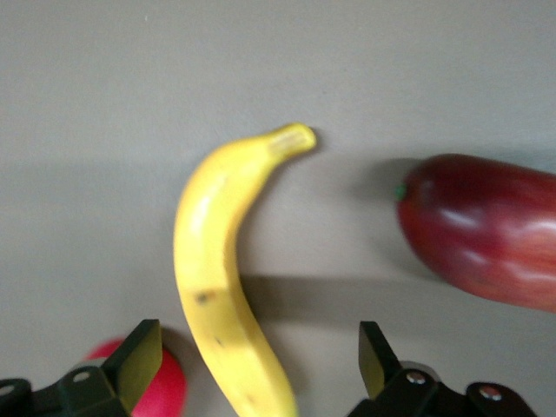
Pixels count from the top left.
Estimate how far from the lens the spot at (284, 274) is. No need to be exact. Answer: Looks like 22 cm.
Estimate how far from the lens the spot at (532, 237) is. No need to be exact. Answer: Looks like 14 cm.
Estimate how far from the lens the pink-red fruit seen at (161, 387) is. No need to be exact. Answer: Looks like 20 cm.
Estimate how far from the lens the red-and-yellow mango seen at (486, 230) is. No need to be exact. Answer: Looks like 14 cm.
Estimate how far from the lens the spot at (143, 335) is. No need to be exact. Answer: Looks like 13 cm.
